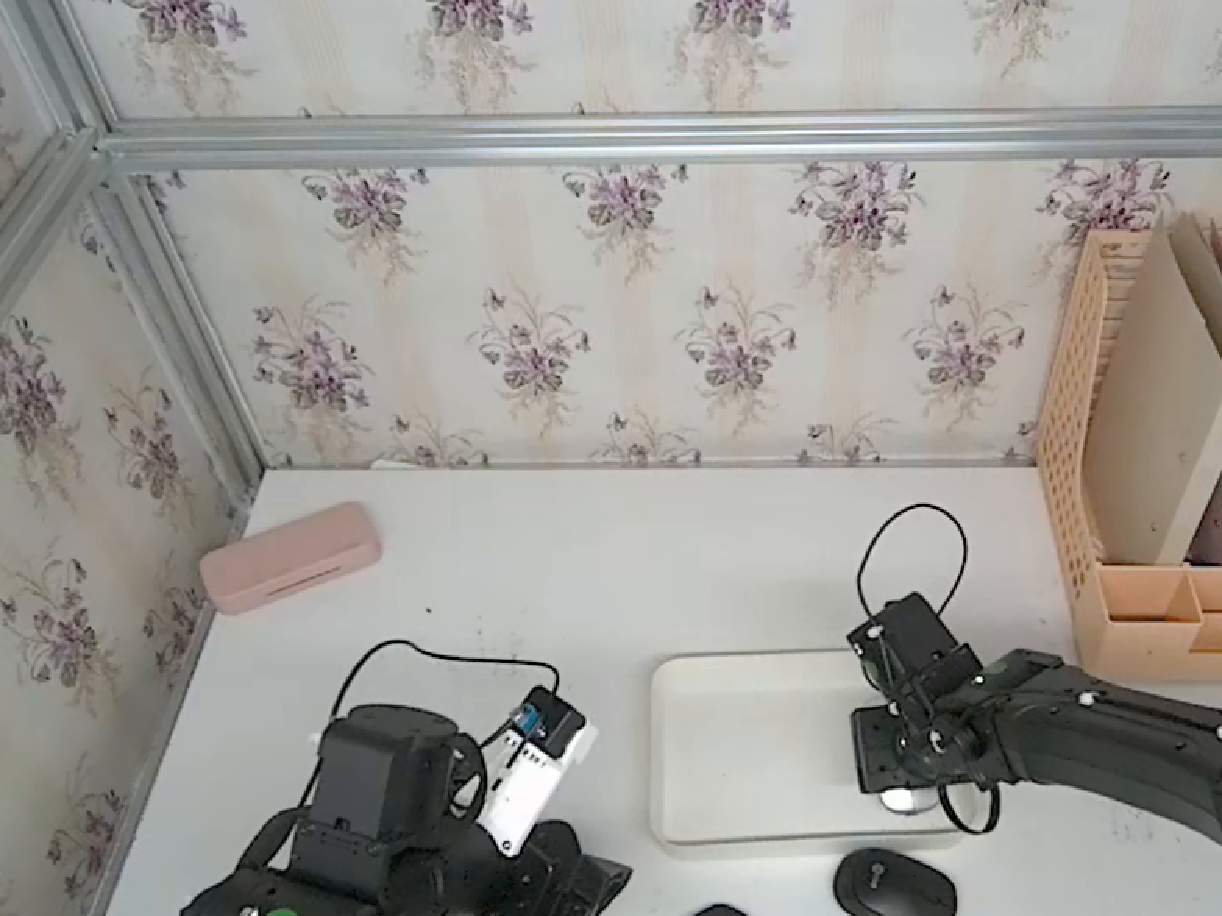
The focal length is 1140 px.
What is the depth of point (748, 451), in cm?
126.1
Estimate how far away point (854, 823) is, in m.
0.951
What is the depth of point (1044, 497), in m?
1.206
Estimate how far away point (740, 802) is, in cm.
96.9
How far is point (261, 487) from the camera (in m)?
1.217
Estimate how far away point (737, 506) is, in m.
1.246
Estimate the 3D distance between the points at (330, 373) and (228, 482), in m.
0.171
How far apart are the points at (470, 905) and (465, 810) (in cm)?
6.5
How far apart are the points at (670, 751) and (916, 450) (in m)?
0.460
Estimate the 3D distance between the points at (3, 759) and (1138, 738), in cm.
82.6
